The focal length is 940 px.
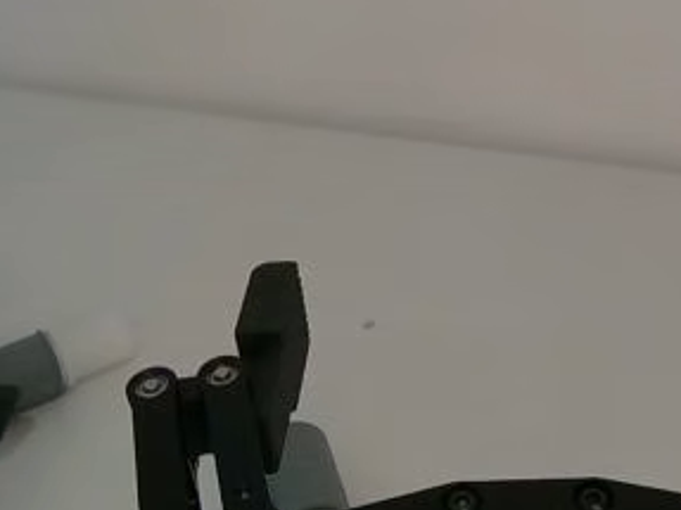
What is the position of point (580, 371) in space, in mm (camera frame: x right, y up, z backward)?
(93, -45, -358)

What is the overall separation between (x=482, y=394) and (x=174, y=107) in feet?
0.874

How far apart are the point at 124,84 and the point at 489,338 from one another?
0.272 metres

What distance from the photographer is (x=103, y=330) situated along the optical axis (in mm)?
387

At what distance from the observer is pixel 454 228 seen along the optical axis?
16.98 inches

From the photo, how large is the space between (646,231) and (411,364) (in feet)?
0.455

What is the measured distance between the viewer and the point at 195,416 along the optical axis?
14.8 centimetres

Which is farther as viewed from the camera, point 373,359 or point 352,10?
point 352,10

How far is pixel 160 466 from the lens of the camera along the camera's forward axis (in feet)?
0.460

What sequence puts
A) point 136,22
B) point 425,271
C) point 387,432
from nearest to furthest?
point 387,432
point 425,271
point 136,22

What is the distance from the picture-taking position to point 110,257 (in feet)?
1.399

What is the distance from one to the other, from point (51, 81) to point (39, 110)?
0.083 feet

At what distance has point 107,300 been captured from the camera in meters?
0.404

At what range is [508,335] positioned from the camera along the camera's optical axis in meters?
0.375

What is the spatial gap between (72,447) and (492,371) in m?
0.153

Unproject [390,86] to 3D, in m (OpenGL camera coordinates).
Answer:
(0.026, 0.088, -0.483)

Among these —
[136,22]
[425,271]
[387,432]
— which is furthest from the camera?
[136,22]

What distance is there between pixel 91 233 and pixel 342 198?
0.377ft

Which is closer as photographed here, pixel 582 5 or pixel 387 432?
pixel 387 432

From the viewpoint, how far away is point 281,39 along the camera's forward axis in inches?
19.15

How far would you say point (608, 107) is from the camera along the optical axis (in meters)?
0.450

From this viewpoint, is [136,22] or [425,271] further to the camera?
[136,22]

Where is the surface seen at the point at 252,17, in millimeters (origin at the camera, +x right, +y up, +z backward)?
(-44, 123, -484)
